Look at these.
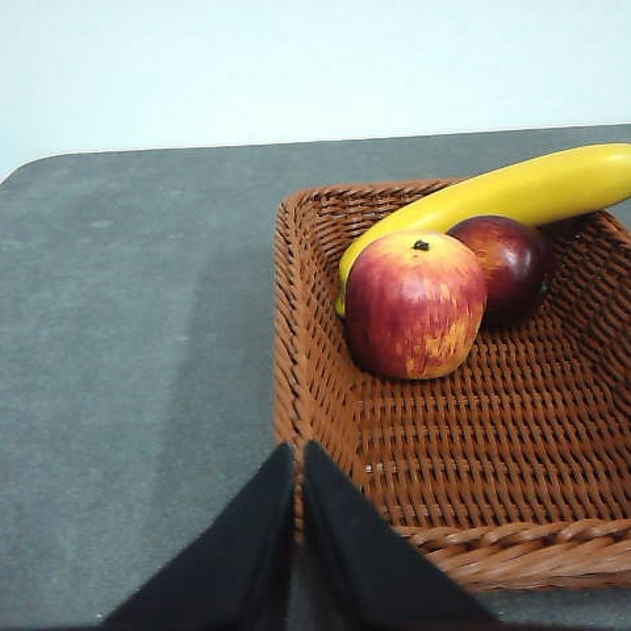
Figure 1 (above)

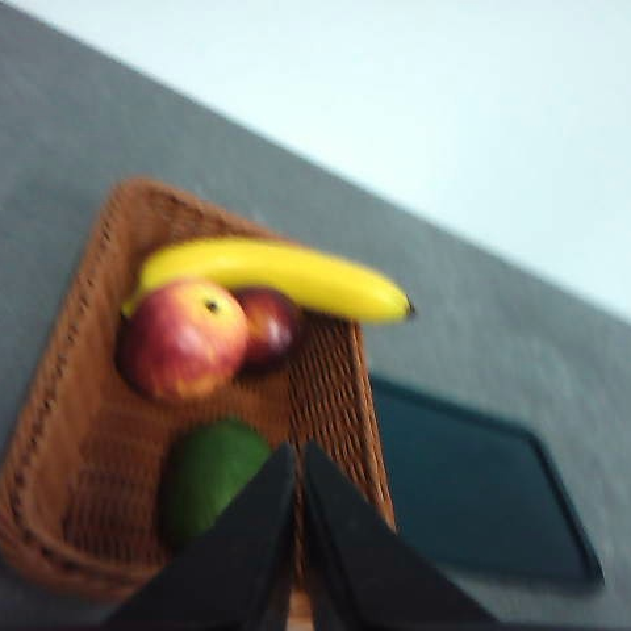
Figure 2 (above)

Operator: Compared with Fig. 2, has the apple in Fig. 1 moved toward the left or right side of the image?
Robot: right
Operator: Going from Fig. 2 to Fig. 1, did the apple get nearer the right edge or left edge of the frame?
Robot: right edge
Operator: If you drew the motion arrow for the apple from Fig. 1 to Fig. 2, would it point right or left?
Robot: left
